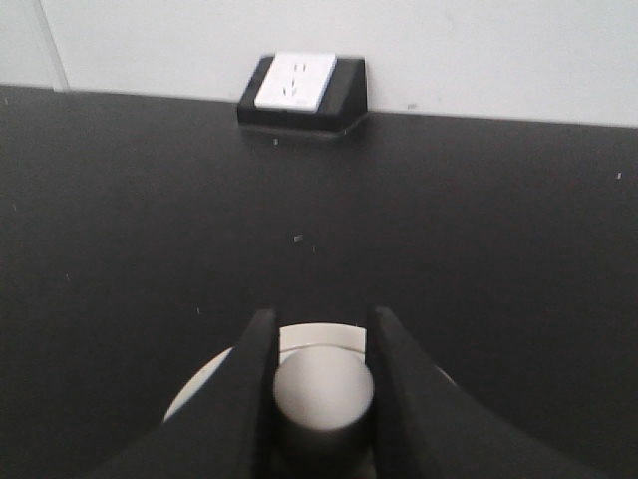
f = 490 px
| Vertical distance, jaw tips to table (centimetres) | 13 |
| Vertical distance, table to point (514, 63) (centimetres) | 6 |
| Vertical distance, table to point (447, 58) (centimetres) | 7 |
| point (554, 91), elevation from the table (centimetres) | 3 |
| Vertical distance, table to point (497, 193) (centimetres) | 0 |
